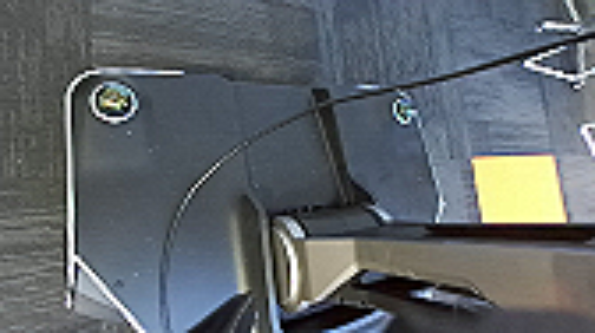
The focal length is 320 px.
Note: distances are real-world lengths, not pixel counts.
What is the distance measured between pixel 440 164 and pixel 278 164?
83.6 cm

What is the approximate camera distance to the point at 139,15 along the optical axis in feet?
2.37

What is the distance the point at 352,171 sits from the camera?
0.58 m

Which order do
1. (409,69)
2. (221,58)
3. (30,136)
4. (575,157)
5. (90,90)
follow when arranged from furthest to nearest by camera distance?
(575,157)
(409,69)
(221,58)
(30,136)
(90,90)

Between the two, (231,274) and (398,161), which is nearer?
(231,274)

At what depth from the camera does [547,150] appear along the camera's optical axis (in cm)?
153.1

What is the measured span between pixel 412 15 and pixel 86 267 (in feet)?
4.24

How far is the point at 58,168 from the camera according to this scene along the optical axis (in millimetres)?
615

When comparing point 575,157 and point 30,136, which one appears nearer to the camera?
point 30,136

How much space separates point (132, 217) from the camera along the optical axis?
0.40 metres

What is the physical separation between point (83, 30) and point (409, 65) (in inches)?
39.29

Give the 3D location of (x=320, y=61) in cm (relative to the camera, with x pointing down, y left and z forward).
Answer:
(-34.6, -8.2, 96.7)

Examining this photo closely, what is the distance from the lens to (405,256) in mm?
277

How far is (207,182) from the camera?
453 millimetres

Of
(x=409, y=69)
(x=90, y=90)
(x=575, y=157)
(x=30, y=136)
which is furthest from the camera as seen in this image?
(x=575, y=157)

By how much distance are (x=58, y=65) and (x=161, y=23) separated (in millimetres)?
240

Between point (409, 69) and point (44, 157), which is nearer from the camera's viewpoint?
point (44, 157)

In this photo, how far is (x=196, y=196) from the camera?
1.446ft

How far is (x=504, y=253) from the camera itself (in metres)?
0.20

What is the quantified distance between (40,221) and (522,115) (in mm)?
1805

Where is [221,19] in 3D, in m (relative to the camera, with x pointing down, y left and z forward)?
(-0.405, 0.188, 0.822)

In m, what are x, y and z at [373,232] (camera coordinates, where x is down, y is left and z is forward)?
(0.066, -0.093, 0.370)

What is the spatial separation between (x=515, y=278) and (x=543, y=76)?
1.90 m
